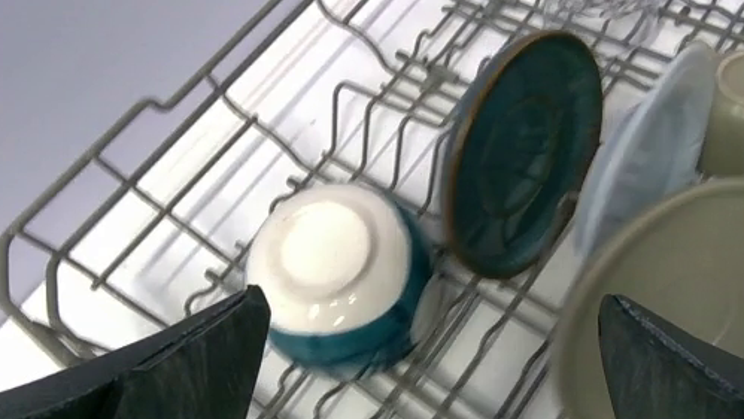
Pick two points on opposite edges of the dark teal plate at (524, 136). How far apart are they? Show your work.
Physical size ≈ 13.1 cm
Opposite edges: (469, 269), (565, 32)
Size in pixels = √((565 − 469)² + (269 − 32)²) = 256 px
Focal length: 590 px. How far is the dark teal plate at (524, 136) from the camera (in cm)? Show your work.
Distance = focal length × physical size / size in pixels = 590 × 13.1 / 256 = 30.2 cm
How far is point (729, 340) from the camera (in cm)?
28.3
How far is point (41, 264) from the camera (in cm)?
41.1
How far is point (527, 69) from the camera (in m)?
0.292
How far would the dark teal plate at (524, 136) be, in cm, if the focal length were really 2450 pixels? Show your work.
Distance = focal length × physical size / size in pixels = 2450 × 13.1 / 256 = 125.4 cm
